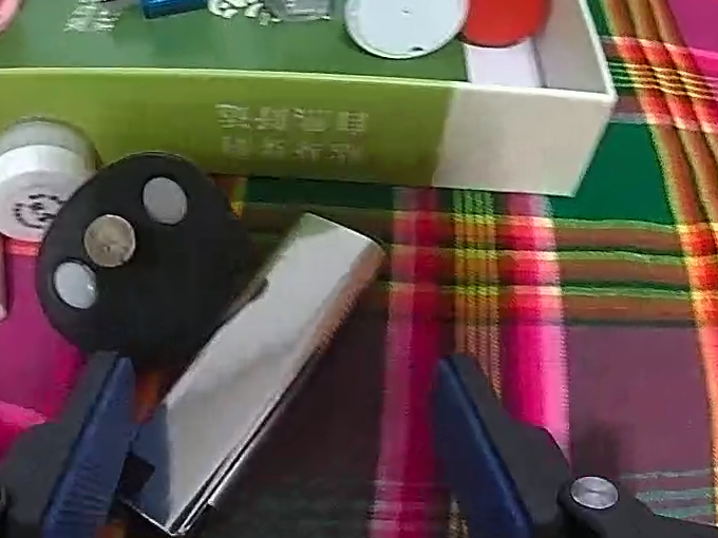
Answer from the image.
If the picture were flipped upside down, would the shiny metal bar be below the black disc?

no

Suppose a haze effect is added that grows stronger toward the top of the picture; which of the black disc or the shiny metal bar looks hazier?

the black disc

Seen from the camera, is the motion right or left when the hand shifts sideways from where the shiny metal bar is to where the black disc is?

left

Keeping the black disc visible while masking the shiny metal bar, from which side of the image should a card slide in: right or left?

right

